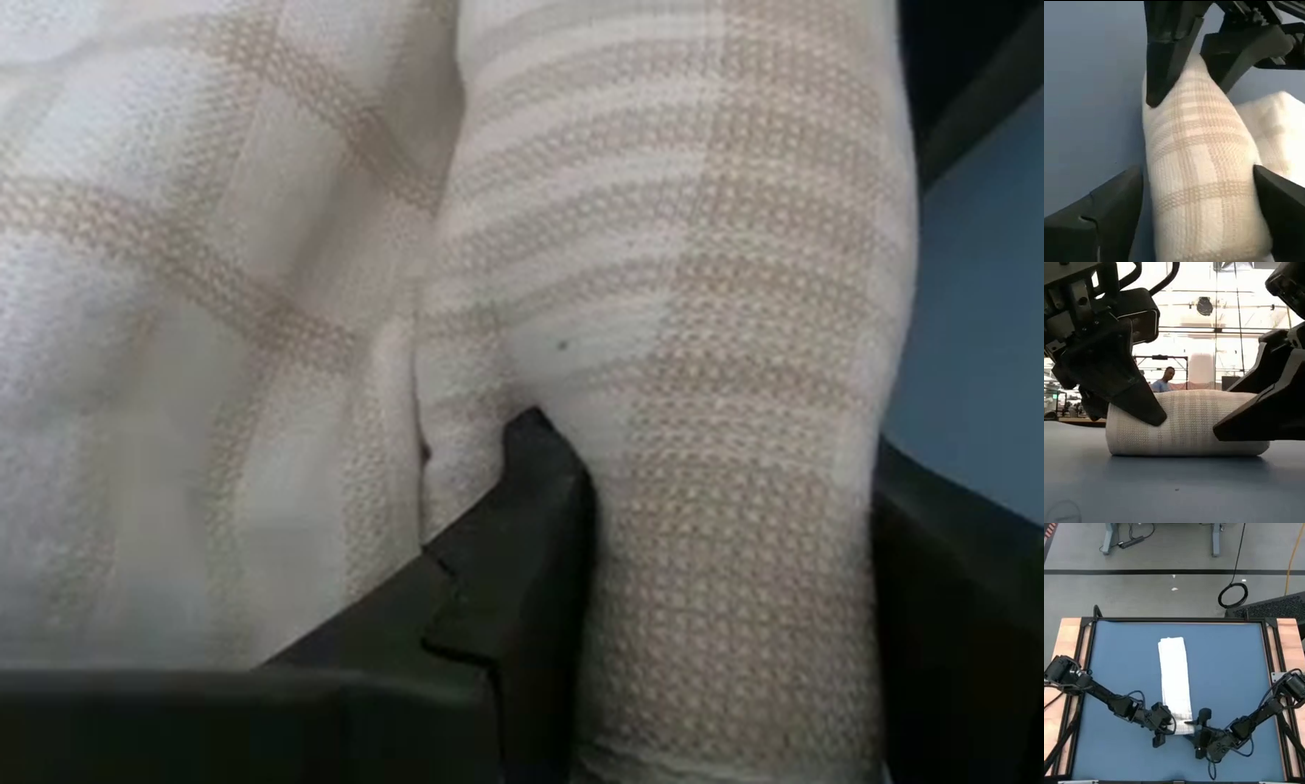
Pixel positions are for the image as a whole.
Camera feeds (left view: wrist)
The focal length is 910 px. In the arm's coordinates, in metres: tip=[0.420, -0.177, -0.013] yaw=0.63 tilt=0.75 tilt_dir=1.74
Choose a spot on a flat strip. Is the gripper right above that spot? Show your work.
Flat strip: pixel (46, 238)
Going straight down, the gripper lands at: (700, 488)
Offset right in the image ≈ -0.074 m
Offset up in the image ≈ 0.023 m
Image right, in the arm's axes = (cos(yaw), sin(yaw)) = (cos(0.63), sin(0.63)) = (0.808, 0.589)
Image up, in the arm's axes = (-sin(yaw), cos(yaw)) = (-0.589, 0.808)
Move = offset right · image right + offset up · image up = -0.074 · (0.808, 0.589) + 0.023 · (-0.589, 0.808) = (-0.073, -0.025) m
Target = tip + move = (0.420, -0.177) + (-0.073, -0.025) = (0.347, -0.202) m
Distance to move = √((-0.073)² + (-0.025)²) = 0.077 m
Lined up (within 0.02 m)? 0.077 ≥ 0.02, so no
